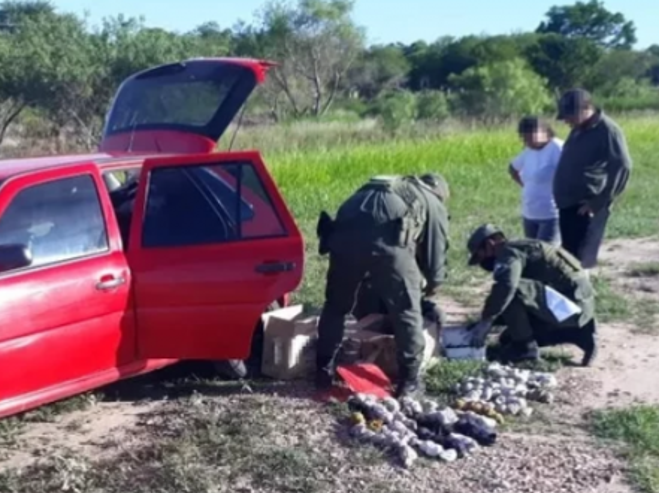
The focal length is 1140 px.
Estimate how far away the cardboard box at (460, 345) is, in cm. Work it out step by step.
Opposite edges: (441, 348), (485, 348)
Actual size ≈ 30.7 cm
Size in the image = 485 − 441 = 44 px
Depth = focal length × actual size / size in the image = 1140 × 30.7 / 44 = 795.4 cm
